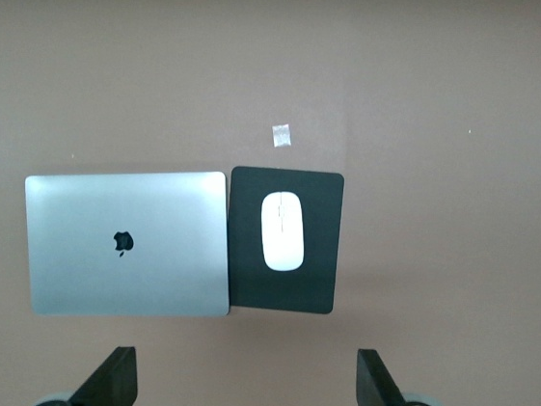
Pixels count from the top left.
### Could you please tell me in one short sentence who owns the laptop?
I'm sorry, but I can't tell who owns the laptop from the photo.

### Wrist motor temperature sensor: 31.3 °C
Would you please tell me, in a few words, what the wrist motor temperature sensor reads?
It reads 31.3 °C.

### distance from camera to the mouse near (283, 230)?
Roughly 21.3 inches.

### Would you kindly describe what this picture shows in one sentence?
A closed silver laptop with a dark apple logo lies beside a white computer mouse on a dark mouse pad, with a small pale square above them on a brownish surface and two dark gripper fingers at the bottom edge.

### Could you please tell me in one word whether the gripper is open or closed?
Open

